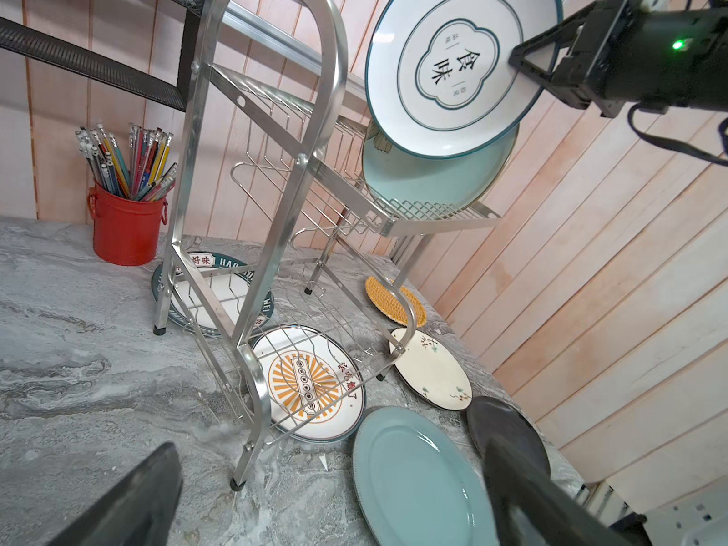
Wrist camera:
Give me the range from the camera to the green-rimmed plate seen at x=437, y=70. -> 37.8 cm.
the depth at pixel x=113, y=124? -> 46.0 cm.
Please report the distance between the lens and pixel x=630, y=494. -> 68.0 cm.
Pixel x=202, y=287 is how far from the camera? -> 31.2 cm.
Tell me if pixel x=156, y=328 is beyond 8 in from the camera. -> Yes.
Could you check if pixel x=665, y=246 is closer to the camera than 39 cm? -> No.
